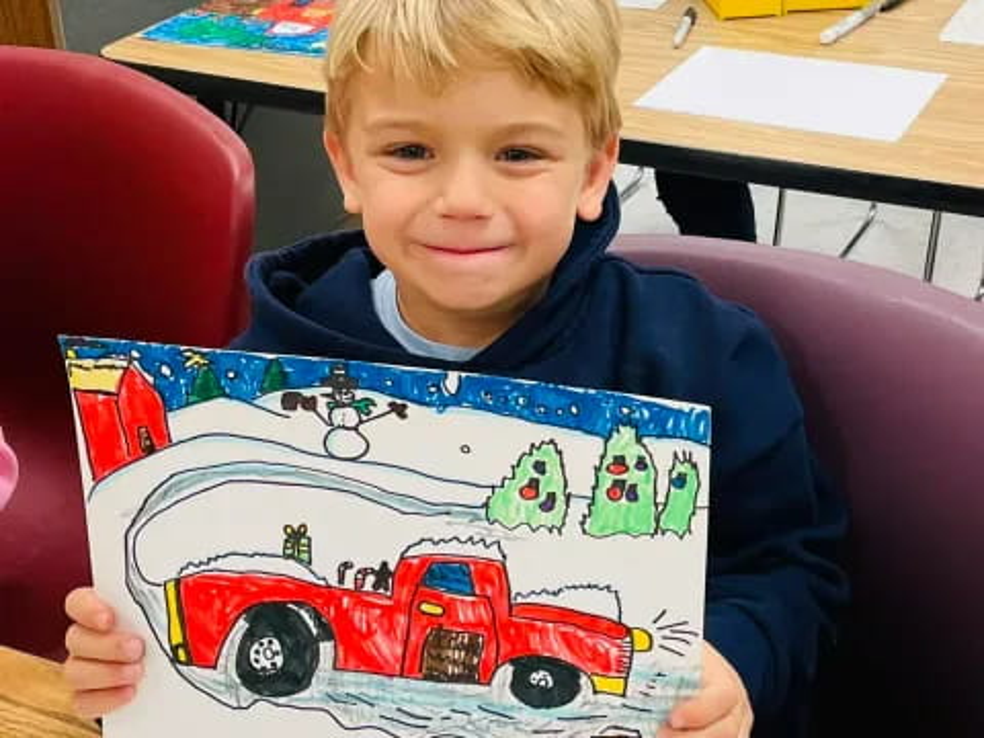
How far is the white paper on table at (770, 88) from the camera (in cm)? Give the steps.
Edge pixels: (662, 78), (925, 108)
Real size: about 31.8 cm
Size in pixels = sqrt((925 - 662)^2 + (108 - 78)^2) = 265 px
Focal length: about 1360 px
Distance from the camera = focal length * real size / size in pixels = 1360 * 31.8 / 265 = 163.2 cm
